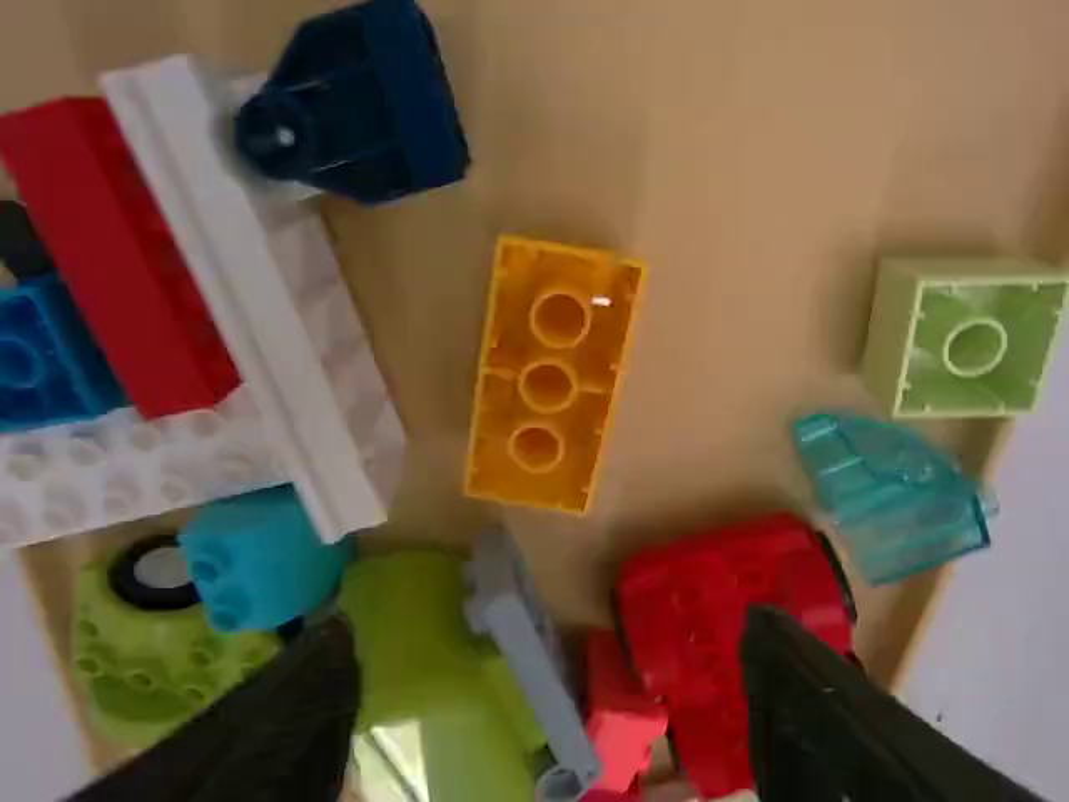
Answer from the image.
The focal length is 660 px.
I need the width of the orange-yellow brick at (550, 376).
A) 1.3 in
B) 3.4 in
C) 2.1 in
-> A) 1.3 in
